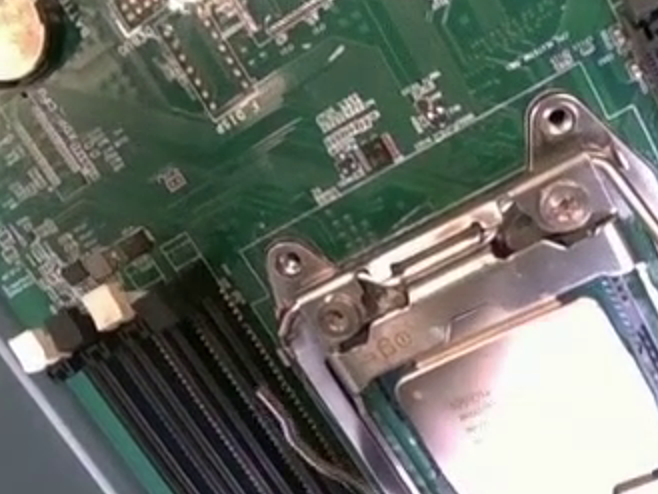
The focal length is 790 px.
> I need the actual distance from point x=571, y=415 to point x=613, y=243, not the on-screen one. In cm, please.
Looks like 3.5 centimetres.
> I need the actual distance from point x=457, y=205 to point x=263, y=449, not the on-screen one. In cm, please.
Looks like 6.8 centimetres.
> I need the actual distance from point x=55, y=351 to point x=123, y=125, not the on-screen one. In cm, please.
Looks like 4.6 centimetres.
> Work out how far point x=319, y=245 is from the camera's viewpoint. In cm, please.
The depth is 15.4 centimetres.
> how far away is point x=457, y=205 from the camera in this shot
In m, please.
Somewhere near 0.146 metres.
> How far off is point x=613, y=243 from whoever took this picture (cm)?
Approximately 13.3 centimetres.
